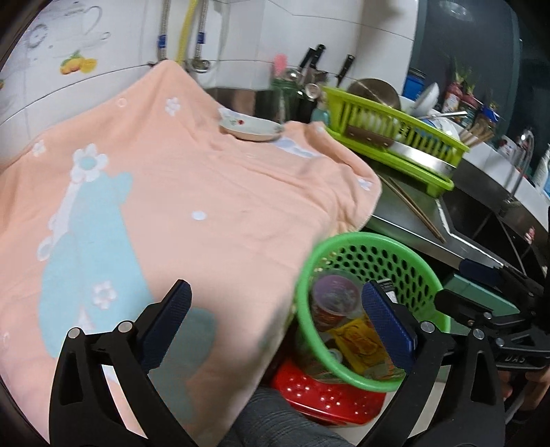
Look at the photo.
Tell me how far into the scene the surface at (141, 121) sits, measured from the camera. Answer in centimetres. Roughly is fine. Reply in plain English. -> The distance from the camera to the surface at (141, 121) is 39 cm.
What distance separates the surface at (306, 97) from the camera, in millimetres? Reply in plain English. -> The distance from the camera to the surface at (306, 97) is 619 mm.
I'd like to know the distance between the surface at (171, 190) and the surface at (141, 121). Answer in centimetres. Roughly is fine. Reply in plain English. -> Measured point to point, the surface at (171, 190) and the surface at (141, 121) are 25 cm apart.
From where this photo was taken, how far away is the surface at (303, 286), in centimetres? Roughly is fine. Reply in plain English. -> Relative to the camera, the surface at (303, 286) sits at a depth of 26 cm.
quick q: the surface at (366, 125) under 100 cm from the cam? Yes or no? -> Yes
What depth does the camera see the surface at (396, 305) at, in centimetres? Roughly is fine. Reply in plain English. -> The camera sees the surface at (396, 305) at a depth of 8 cm.
